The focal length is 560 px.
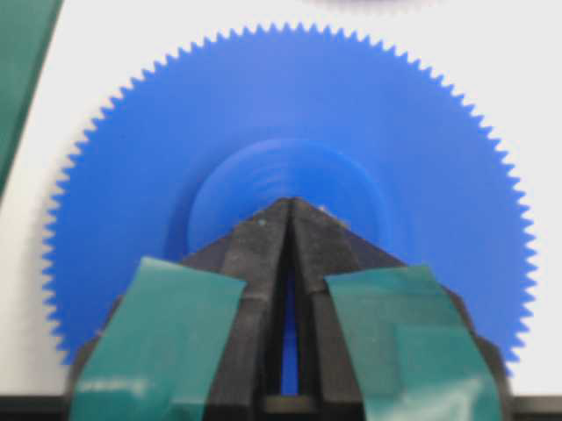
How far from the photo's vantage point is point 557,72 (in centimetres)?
15.5

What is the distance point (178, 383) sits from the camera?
58 millimetres

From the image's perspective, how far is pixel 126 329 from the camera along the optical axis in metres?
0.07
